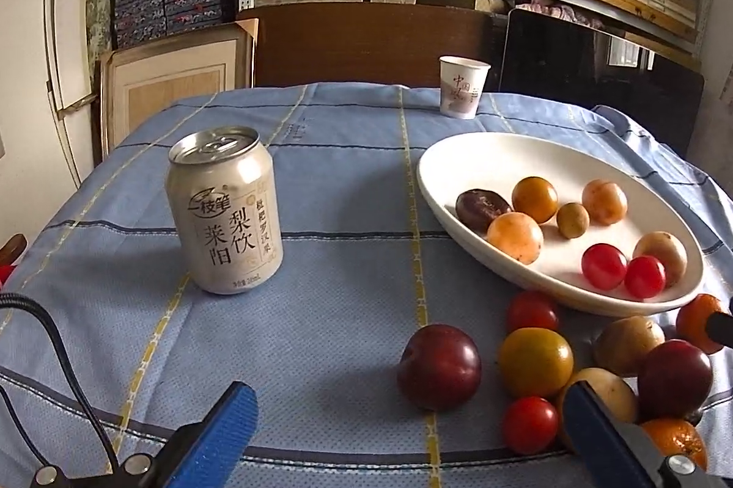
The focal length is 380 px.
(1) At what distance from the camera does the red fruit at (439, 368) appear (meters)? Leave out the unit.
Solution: 0.158
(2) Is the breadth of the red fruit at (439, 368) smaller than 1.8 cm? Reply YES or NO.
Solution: NO
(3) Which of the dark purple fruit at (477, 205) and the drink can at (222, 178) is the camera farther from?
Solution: dark purple fruit
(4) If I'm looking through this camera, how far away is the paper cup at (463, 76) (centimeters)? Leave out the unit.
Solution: 45.8
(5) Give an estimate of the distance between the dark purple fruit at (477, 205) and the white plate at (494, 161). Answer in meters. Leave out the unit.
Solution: 0.118
